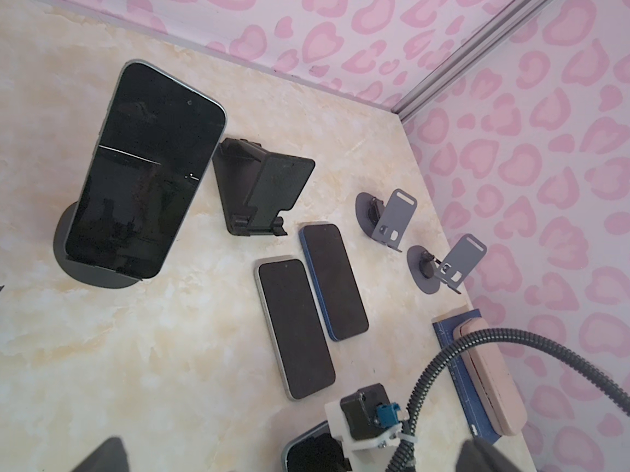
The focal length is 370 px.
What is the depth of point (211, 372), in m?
0.354
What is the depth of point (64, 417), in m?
0.276
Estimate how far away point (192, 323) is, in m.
0.361
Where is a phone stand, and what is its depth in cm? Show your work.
Pixel: (260, 177)
Opposite edges: (241, 235), (267, 150)
Size in the image = √((267 − 241)² + (235 − 150)²) = 89 px
Physical size ≈ 10.0 cm
Depth = focal length × physical size / size in the image = 370 × 10.0 / 89 = 41.6 cm
